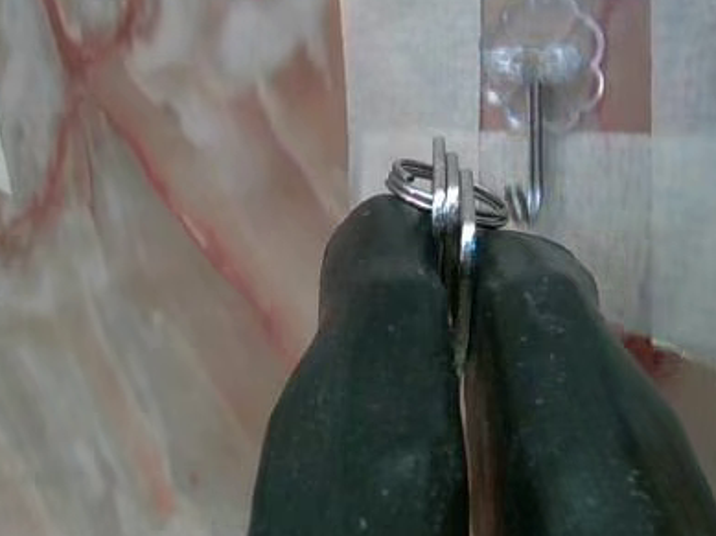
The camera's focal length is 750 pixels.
Query: Please report the distance between the lens and the surface at (6, 302). (Unit: meters)
Result: Around 0.346 m
Query: please estimate depth for the surface at (343, 83)
(Unit: meters)
Result: Around 0.152 m
Query: How far is it from the surface at (343, 83) over to the surface at (6, 302)? (Unit: meters)
Result: Around 0.253 m
Query: How far do you reckon the surface at (13, 522) is from the surface at (358, 163)? (Unit: meters)
Result: Around 0.383 m
Query: What's the distance from my viewpoint to the surface at (56, 295)? (Unit: meters)
Result: Around 0.300 m
Query: How much distance separates the camera from the surface at (23, 139)? (Unit: meters)
Result: Around 0.281 m
